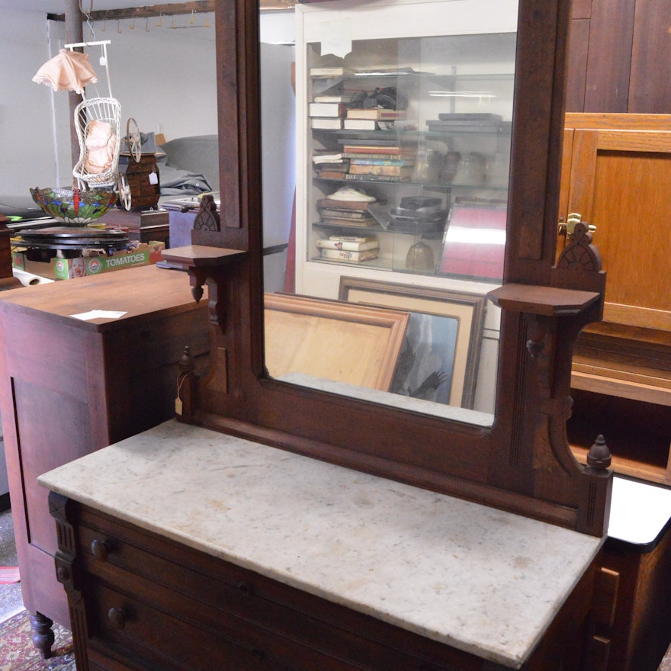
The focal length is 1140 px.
(1) Estimate how far from the lens the cardboard box @ column 89, row 262 is.
Solution: 3.40m.
(2) Can u tell how long the stained glass bowl @ column 74, row 203 is
Solution: 0.26m.
(3) how long the cardboard box @ column 89, row 262 is?
Solution: 0.46m.
